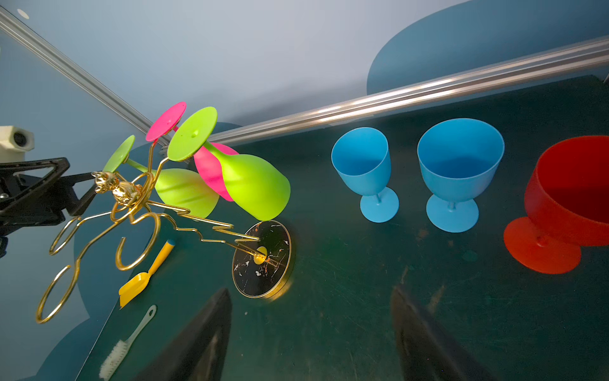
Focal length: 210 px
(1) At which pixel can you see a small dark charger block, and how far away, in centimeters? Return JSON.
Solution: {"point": null, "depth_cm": null}
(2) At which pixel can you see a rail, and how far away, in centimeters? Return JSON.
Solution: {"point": [395, 95], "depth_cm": 45.9}
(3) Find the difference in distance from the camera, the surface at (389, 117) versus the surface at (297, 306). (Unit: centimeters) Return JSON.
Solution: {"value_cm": 13.1}
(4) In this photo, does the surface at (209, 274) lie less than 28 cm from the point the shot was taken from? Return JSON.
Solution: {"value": false}
